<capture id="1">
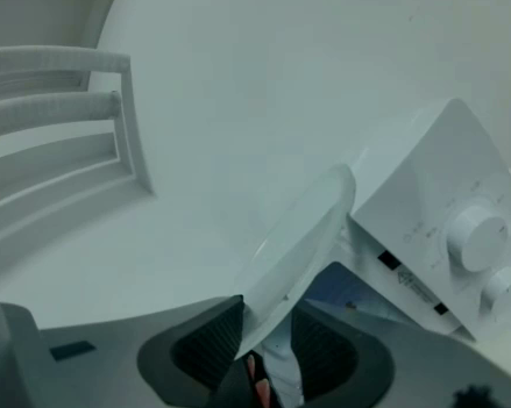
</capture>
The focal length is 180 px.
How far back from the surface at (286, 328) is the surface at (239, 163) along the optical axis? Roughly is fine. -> 17 centimetres.
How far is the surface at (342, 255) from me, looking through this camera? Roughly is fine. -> 14 centimetres.
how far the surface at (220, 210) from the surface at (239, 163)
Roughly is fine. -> 20 centimetres.
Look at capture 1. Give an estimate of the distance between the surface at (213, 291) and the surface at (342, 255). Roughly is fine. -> 61 centimetres.
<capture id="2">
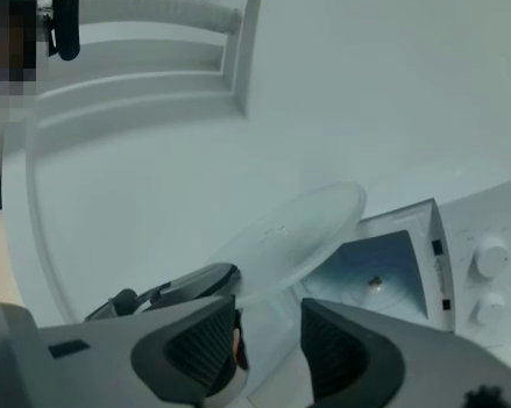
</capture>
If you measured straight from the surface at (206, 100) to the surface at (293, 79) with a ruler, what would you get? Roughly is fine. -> 45 centimetres.
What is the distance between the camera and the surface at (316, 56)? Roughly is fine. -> 49 centimetres.
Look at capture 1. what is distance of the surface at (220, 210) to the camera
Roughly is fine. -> 65 centimetres.
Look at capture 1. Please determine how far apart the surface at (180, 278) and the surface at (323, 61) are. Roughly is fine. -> 80 centimetres.
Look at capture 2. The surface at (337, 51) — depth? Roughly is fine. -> 43 centimetres.
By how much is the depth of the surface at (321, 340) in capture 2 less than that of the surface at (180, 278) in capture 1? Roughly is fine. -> 52 centimetres.
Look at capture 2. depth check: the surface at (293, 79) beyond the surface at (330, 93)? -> Yes.
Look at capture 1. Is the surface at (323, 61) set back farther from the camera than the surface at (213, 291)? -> No.
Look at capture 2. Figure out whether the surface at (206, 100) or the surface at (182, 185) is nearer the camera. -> The surface at (182, 185).
